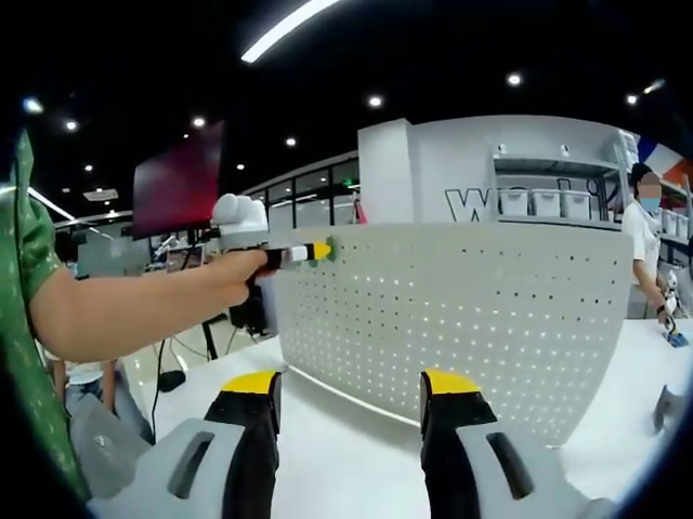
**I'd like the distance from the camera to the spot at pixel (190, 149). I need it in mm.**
580

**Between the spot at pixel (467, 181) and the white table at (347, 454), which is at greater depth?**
spot at pixel (467, 181)

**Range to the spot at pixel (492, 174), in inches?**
62.9

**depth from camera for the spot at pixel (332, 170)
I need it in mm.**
4054

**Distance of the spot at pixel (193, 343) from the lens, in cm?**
222.1

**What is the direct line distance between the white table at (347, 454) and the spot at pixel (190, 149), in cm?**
96.7

